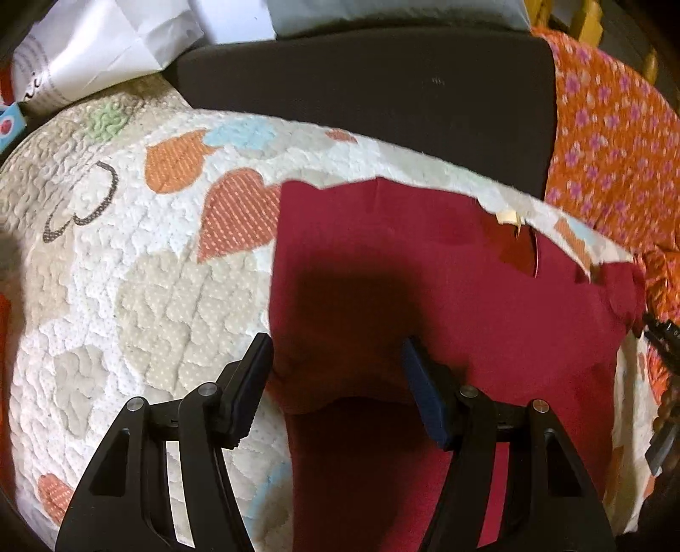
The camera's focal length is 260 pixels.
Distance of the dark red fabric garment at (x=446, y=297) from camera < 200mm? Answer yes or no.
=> Yes
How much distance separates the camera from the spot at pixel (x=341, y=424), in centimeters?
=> 12.5cm
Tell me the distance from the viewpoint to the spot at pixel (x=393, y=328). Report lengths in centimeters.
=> 14.7cm
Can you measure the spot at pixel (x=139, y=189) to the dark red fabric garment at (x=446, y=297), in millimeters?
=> 280mm
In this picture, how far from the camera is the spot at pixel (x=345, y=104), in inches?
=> 11.4in
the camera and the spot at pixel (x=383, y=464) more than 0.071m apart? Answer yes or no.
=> Yes
